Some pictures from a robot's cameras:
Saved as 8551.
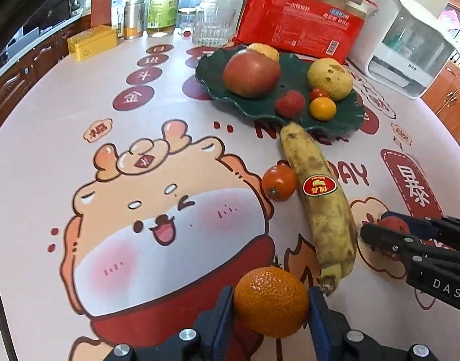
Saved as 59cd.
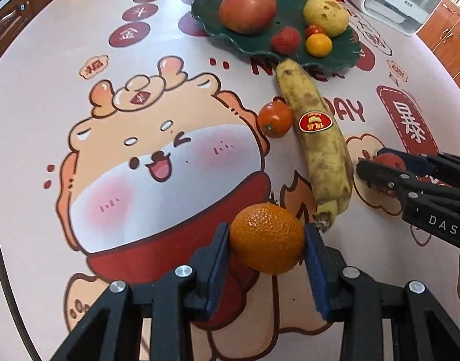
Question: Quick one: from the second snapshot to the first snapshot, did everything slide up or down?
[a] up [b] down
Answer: b

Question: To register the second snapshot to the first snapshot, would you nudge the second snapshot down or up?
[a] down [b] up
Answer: a

